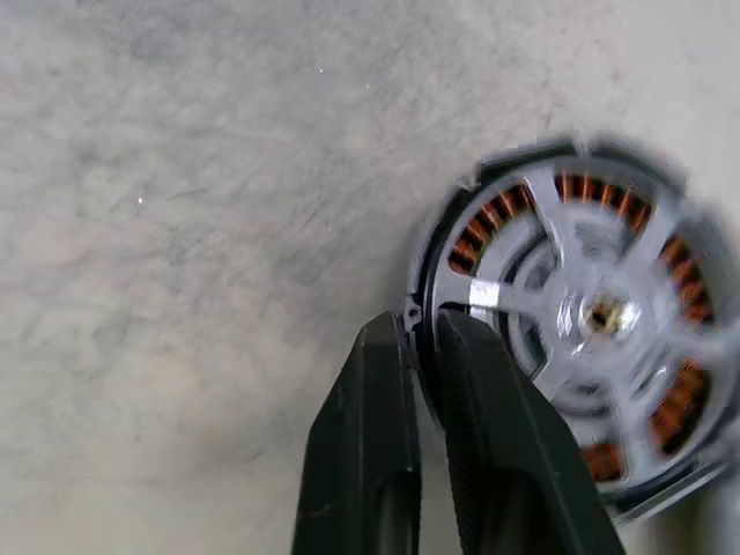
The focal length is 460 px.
Q: I want to know how far the surface at (328, 137) is from the camera.
A) 11 centimeters
B) 18 centimeters
A: A
Q: Camera-to-motor housing at (480, 243) range?
A) 10 centimeters
B) 7 centimeters
A: A
Q: Which one's nearer, the surface at (674, 111) or the spoked rotor at (577, 311)?
A) the spoked rotor at (577, 311)
B) the surface at (674, 111)
A: A
